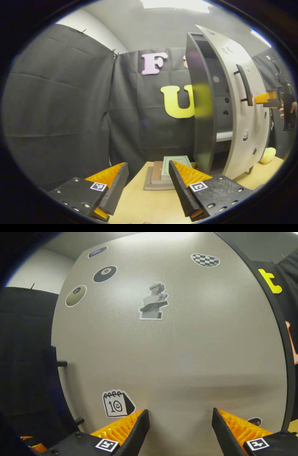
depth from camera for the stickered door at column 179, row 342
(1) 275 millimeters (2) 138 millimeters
(2) 138 millimeters
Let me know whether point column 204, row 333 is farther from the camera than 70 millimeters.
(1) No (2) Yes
(2) Yes
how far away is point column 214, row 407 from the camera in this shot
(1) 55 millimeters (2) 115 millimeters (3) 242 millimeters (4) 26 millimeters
(2) 115 millimeters
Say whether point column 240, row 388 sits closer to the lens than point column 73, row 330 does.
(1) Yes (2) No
(1) Yes
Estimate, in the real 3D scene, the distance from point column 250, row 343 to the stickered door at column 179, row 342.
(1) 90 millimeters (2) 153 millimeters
(1) 90 millimeters
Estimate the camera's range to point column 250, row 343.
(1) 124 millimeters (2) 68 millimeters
(1) 124 millimeters
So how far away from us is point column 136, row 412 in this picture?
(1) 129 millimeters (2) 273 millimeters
(1) 129 millimeters
